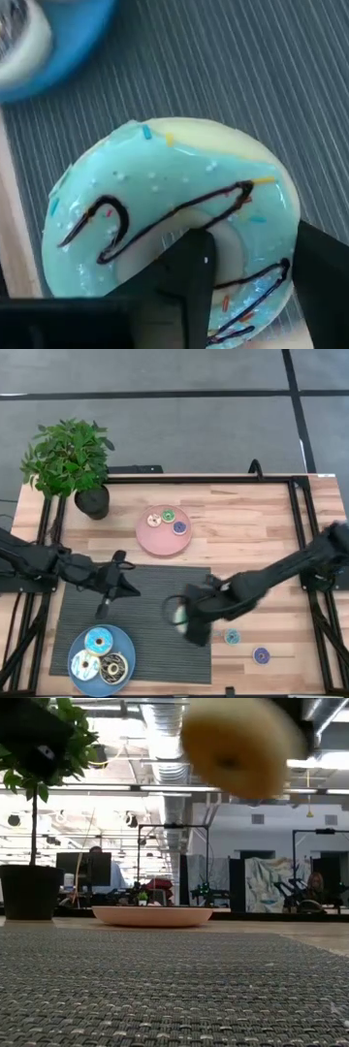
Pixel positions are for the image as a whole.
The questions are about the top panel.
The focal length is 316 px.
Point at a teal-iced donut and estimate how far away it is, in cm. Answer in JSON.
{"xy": [169, 228], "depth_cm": 8.8}
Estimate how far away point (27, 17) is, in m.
0.23
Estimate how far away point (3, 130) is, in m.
0.27
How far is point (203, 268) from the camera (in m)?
0.08
